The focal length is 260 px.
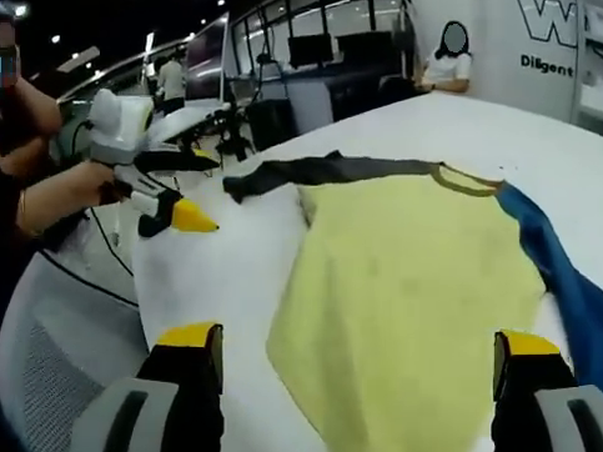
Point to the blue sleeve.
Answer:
[577,297]

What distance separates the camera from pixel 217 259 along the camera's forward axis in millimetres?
345

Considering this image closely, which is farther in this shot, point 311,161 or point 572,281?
point 311,161

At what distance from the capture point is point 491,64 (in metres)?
1.639

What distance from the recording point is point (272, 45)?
14.887ft

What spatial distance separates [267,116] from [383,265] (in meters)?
2.456

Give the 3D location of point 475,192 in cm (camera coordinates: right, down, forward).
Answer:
(25.1, -4.7, 32.2)

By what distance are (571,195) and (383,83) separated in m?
2.046

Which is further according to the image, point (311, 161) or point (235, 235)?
point (311, 161)

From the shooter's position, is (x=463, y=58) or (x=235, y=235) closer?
(x=235, y=235)

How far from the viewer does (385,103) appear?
1.973 meters

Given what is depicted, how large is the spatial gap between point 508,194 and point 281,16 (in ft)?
17.986

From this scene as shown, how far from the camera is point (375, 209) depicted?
348 millimetres

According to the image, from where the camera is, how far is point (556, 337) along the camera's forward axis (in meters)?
0.137

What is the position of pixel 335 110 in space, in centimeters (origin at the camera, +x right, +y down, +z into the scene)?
(25.7, -96.8, 205.2)

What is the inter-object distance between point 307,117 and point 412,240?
2.233 metres

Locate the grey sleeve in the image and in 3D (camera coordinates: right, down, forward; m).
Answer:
[315, 169], at (0.024, -0.102, 0.470)

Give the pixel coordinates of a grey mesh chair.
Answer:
(53,385)

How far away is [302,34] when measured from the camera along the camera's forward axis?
12.547 ft

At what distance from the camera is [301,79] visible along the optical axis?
2110 millimetres
